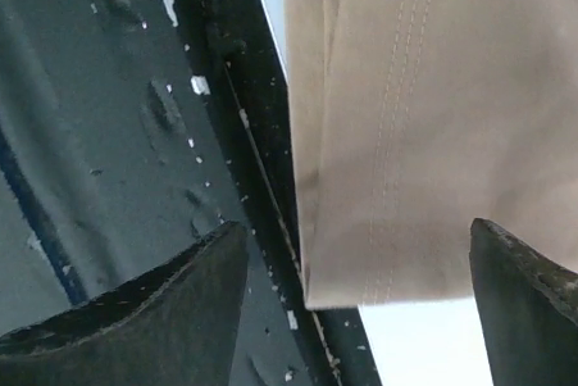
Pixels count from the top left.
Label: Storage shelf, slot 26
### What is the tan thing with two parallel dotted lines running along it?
A piece of folded fabric or paper

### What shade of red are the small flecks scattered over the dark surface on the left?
They're white, not red

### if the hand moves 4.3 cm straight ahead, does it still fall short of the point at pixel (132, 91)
No.

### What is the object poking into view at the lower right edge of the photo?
A gripper finger

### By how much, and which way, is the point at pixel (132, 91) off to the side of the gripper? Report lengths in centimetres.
Left 6.0 cm.

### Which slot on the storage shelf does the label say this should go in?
It should go in slot 26.

